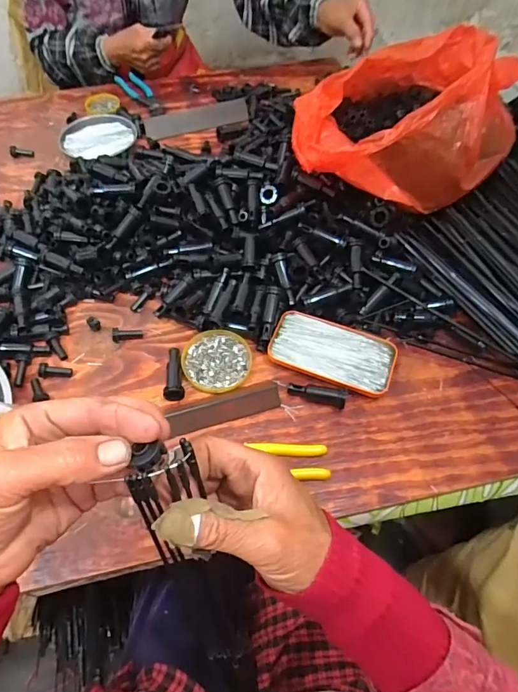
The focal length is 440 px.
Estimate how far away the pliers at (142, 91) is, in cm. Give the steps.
Edge pixels: (120, 75), (159, 114)
Physical span parallel to the image plane ≈ 11.1 cm
Apparent span = √((159 - 120)² + (114 - 75)²) = 55 px
Distance = focal length · physical span / apparent span = 440 · 11.1 / 55 = 88.8 cm
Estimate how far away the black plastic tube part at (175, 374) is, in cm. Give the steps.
Edge pixels: (174, 347), (174, 401)
Physical span parallel to the image plane ≈ 6.4 cm
Apparent span = 401 - 347 = 54 px
Distance = focal length · physical span / apparent span = 440 · 6.4 / 54 = 52.1 cm
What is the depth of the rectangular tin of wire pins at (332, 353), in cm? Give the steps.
Edge pixels: (274, 332), (392, 373)
Physical span parallel to the image plane ≈ 15.2 cm
Apparent span = √((392 - 274)² + (373 - 332)²) = 125 px
Distance = focal length · physical span / apparent span = 440 · 15.2 / 125 = 53.5 cm
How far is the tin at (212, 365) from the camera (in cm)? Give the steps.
Edge pixels: (180, 360), (252, 360)
Physical span parallel to the image plane ≈ 8.8 cm
Apparent span = 252 - 180 = 72 px
Distance = focal length · physical span / apparent span = 440 · 8.8 / 72 = 53.8 cm
